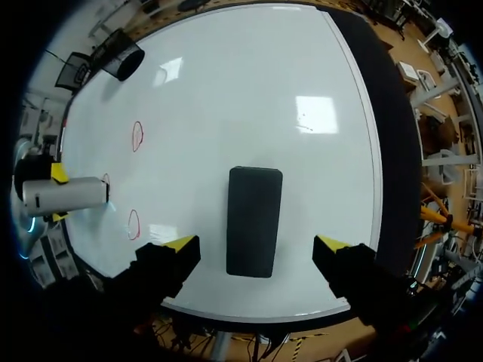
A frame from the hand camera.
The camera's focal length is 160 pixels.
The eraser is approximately 1.8 inches in width.
